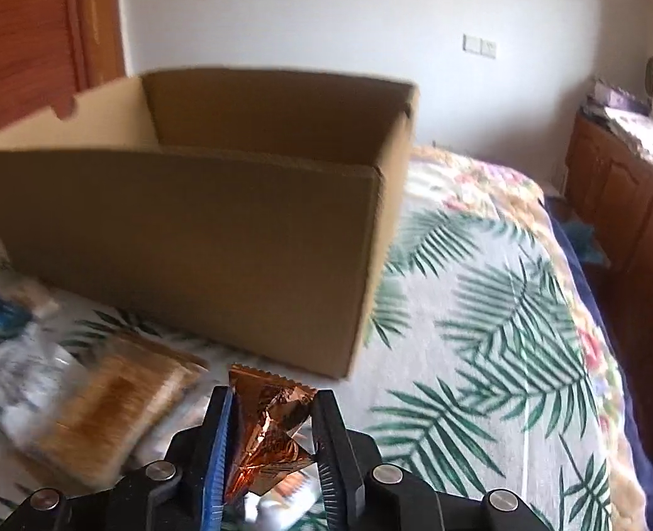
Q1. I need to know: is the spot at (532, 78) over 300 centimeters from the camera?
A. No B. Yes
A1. A.

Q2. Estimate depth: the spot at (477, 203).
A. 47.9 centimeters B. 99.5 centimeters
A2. B.

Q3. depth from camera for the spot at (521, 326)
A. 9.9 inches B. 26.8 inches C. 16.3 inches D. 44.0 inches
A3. A.

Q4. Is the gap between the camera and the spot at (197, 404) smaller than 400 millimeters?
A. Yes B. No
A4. A.

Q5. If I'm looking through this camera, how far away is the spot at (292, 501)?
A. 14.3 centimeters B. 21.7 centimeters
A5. A.

